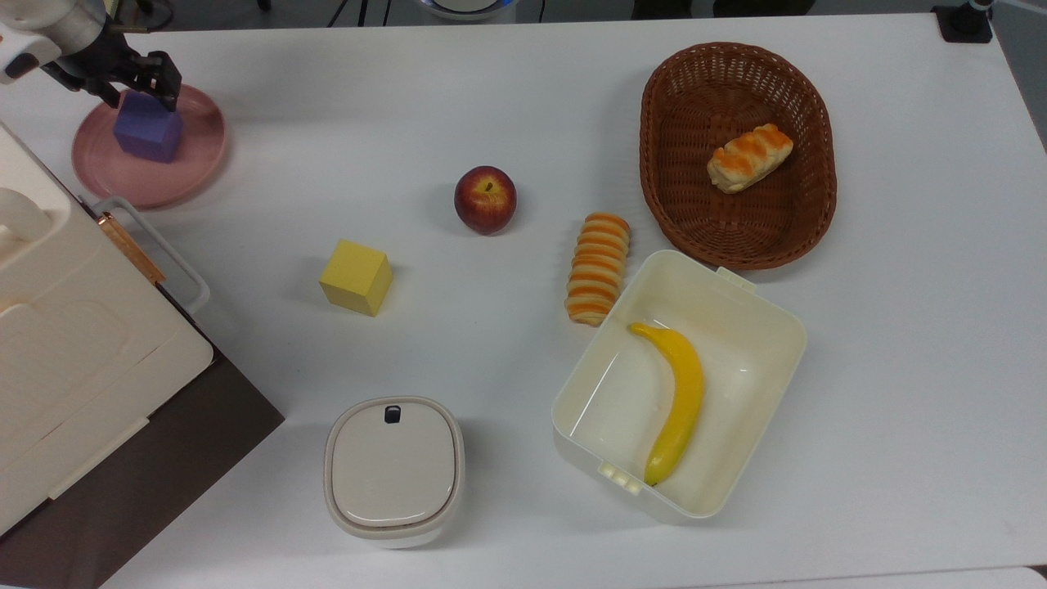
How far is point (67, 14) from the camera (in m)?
0.690
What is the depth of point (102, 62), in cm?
77.1
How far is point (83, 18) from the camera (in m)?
0.709
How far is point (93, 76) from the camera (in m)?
0.782
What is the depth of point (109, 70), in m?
0.784
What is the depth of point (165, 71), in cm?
82.1
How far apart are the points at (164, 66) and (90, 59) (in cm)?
7.8
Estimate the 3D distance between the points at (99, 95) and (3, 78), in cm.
17.0
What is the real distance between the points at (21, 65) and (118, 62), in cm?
9.7
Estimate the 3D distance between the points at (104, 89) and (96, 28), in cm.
17.0
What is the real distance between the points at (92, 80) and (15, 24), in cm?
14.3
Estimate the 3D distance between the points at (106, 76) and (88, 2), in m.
0.135
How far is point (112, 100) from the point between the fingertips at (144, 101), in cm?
3.5
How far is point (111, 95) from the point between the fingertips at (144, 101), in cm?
3.6
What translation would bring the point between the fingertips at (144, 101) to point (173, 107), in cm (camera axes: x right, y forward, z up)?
3.9, -0.4, -0.8
